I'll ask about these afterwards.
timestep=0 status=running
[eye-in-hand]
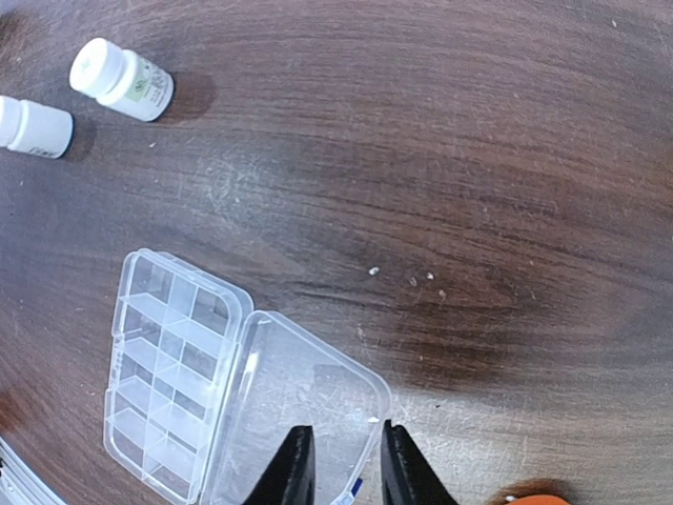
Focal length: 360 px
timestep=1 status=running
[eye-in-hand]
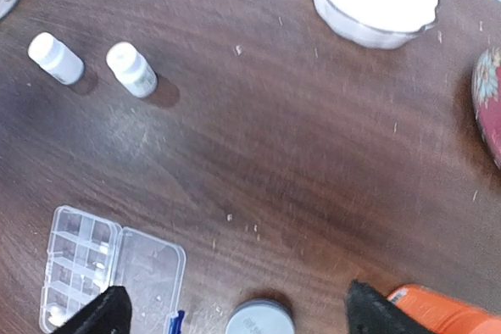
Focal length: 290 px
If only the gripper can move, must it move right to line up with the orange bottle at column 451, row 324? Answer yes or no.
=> Yes
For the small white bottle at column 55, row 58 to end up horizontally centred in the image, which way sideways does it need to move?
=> Right
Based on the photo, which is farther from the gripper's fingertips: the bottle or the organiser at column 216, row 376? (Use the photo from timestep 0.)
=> The bottle
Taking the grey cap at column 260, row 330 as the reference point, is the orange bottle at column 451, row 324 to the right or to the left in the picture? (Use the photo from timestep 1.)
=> Right
